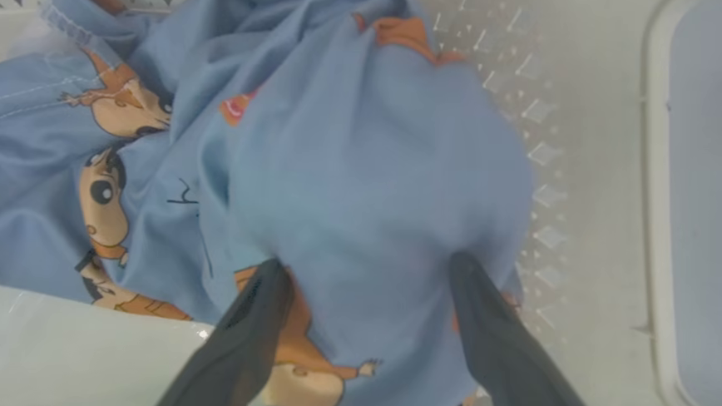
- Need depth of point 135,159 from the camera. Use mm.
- 141 millimetres
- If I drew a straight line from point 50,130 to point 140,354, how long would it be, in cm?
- 10.2 centimetres
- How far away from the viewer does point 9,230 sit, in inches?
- 5.6 inches
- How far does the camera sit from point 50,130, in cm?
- 14.4 centimetres
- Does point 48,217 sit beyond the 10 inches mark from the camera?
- no
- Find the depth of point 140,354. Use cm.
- 18.5 centimetres
